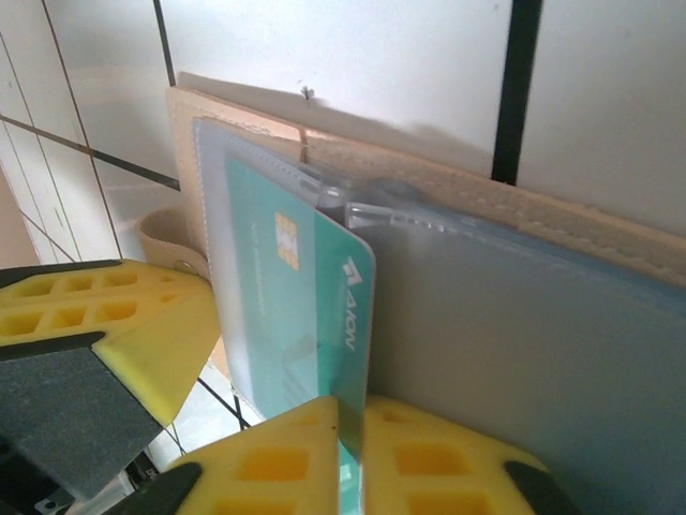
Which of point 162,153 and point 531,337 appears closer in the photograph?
point 531,337

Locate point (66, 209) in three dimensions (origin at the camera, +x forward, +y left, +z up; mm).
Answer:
(274, 180, 34)

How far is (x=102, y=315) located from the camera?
0.120m

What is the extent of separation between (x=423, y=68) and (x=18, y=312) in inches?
4.79

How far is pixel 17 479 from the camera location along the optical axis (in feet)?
0.397

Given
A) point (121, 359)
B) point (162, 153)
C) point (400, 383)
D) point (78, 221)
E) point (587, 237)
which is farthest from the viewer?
point (78, 221)

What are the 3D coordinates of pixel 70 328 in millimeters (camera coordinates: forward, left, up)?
(111, 72, -18)

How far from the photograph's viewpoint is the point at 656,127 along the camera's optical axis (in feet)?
0.152

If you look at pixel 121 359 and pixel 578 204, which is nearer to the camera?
pixel 578 204

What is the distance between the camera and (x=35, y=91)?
227 mm

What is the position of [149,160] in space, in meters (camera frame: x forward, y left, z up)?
(0.149, 0.068, 0.036)

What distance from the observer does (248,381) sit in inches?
5.32

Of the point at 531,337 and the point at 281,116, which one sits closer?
the point at 531,337

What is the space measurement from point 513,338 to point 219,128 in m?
0.077

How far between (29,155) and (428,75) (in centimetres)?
33.5

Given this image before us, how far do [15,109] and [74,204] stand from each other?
0.289ft

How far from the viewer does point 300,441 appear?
0.070m

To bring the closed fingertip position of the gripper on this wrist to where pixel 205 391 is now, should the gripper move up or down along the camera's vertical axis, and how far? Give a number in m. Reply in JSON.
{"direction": "down", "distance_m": 0.027}

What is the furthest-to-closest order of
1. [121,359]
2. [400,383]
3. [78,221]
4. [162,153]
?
[78,221], [162,153], [121,359], [400,383]

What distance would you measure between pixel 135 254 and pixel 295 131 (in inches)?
5.94

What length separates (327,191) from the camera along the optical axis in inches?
2.92

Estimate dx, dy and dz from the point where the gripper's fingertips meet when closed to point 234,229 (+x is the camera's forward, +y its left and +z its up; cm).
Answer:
(1.2, 2.9, 4.3)

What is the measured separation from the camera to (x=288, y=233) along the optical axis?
0.086m

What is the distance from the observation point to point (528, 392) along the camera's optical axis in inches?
2.49

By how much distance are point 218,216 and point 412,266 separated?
0.061 m

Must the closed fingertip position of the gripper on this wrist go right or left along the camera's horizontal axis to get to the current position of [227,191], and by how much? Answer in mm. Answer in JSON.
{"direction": "left", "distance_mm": 30}

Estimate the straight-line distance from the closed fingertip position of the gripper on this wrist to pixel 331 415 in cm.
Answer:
1.6
